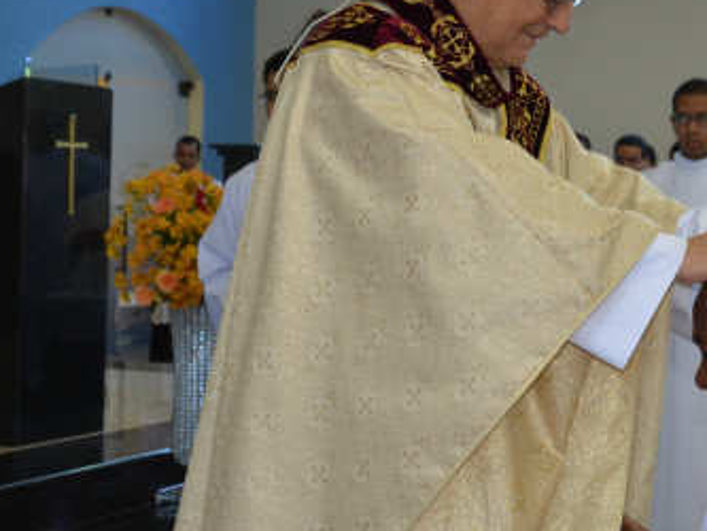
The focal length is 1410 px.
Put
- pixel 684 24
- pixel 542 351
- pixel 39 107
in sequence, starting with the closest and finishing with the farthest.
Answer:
pixel 542 351 → pixel 39 107 → pixel 684 24

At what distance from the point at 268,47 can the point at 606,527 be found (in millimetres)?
11188

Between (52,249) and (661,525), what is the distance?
280 cm

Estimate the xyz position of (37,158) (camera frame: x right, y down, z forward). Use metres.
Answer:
(-1.31, -0.45, 6.01)

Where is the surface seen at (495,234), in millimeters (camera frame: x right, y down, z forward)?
(206, -45, 2040)

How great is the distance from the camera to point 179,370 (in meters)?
5.68

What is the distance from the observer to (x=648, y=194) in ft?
8.38

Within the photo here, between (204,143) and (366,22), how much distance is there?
33.6 feet

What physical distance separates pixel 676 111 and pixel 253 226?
155 inches

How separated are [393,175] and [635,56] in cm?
979

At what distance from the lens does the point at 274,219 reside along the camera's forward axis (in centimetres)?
221

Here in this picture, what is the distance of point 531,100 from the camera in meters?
2.60

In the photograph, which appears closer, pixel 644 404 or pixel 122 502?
pixel 644 404

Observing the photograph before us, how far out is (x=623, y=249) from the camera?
6.56 feet

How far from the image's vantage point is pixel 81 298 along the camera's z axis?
625 centimetres

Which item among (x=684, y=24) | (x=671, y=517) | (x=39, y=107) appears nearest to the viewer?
(x=671, y=517)

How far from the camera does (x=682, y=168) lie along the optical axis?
19.0 feet

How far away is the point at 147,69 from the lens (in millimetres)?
11910

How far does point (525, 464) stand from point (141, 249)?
139 inches

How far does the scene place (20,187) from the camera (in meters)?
5.94

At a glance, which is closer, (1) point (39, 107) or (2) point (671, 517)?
(2) point (671, 517)

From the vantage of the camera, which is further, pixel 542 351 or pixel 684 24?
pixel 684 24

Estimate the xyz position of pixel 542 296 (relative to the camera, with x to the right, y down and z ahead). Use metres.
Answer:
(0.27, 0.04, 2.03)
